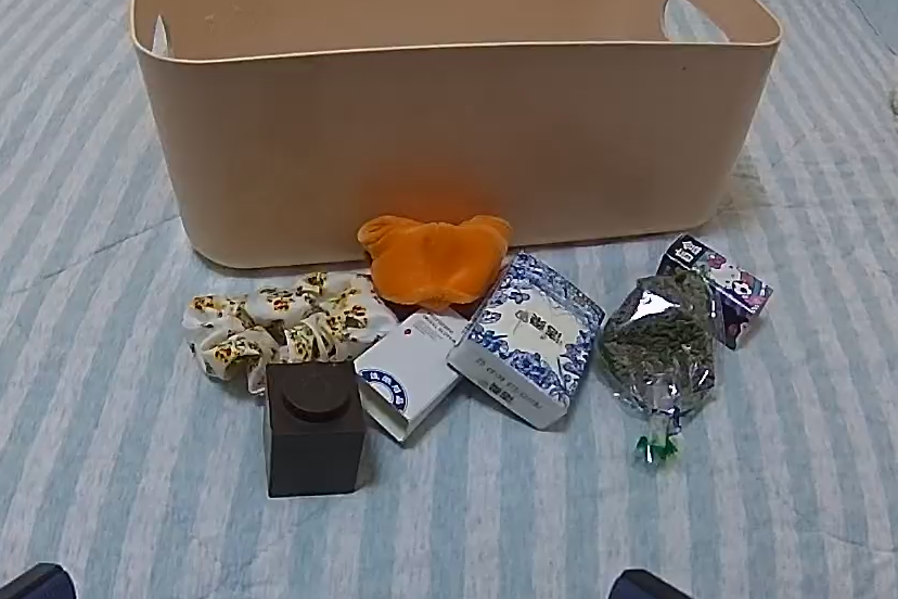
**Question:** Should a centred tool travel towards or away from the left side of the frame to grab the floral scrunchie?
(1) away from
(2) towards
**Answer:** 2

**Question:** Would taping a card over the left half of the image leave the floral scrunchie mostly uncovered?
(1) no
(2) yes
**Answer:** 1

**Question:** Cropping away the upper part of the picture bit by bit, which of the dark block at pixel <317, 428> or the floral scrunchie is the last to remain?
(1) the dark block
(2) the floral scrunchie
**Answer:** 1

